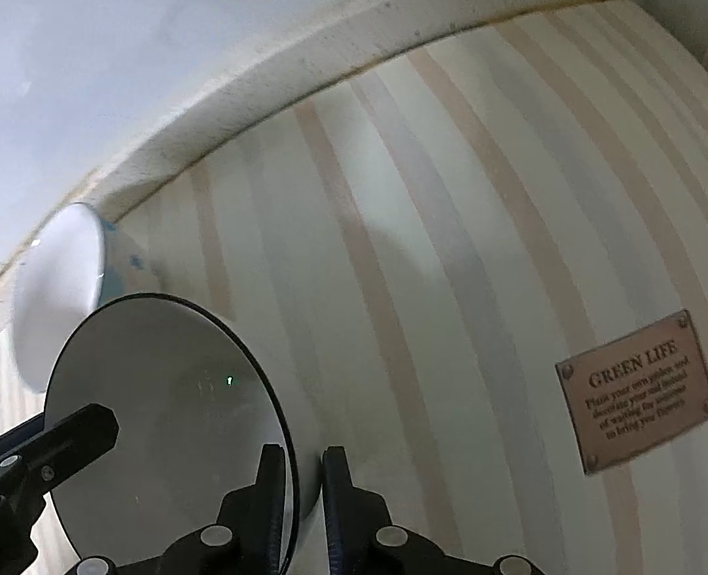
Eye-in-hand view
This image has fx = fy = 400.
Depth reading at the surface at 531,320, in inches? approx. 6.2 inches
How long would a straight line from the surface at 38,507 to the surface at 548,501 be, in inches? approx. 7.4 inches
What distance is the surface at 115,61 from the camera at, in inches? approx. 6.6 inches
